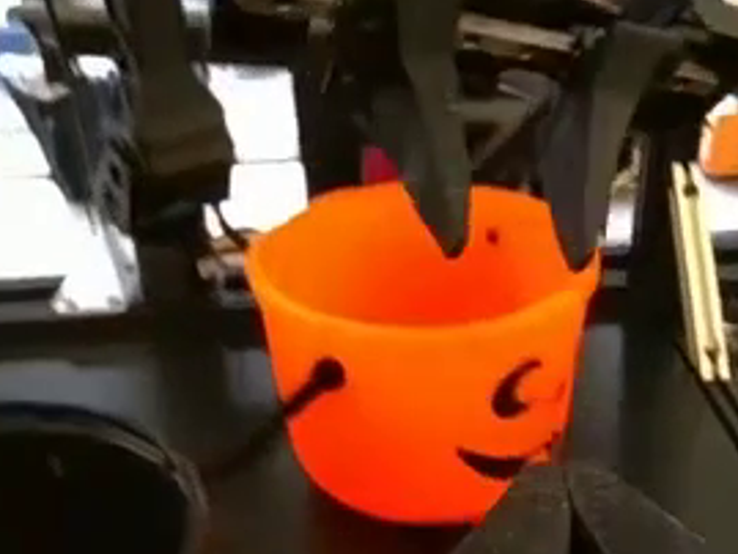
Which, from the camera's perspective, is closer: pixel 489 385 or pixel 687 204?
pixel 489 385

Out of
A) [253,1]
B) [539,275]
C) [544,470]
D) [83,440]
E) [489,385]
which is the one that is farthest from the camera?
[539,275]

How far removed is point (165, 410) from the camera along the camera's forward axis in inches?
22.34

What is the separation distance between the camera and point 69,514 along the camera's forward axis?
34.9cm

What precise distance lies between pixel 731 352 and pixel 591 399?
0.200 meters

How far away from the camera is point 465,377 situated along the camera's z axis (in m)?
0.382

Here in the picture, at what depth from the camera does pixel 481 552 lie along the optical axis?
0.076 metres

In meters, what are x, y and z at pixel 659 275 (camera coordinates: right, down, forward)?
(0.214, -0.001, 0.637)

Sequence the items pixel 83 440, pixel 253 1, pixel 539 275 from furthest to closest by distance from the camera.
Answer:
1. pixel 539 275
2. pixel 83 440
3. pixel 253 1

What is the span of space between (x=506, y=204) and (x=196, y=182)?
221mm

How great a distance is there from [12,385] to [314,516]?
254 millimetres

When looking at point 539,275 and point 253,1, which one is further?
point 539,275

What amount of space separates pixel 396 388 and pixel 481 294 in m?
0.151

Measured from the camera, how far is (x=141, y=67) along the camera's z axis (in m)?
0.579

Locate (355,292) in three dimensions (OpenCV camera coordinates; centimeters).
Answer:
(-0.6, 1.0, 52.4)

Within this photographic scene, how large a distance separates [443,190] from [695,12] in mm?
109

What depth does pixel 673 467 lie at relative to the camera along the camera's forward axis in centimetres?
48.7

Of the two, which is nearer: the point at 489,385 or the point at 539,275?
the point at 489,385

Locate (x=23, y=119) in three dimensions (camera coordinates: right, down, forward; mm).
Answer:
(-1127, -510, 3090)

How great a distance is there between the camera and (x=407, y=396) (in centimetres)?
38.8

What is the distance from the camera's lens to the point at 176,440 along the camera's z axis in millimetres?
536

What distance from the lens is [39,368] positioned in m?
0.622
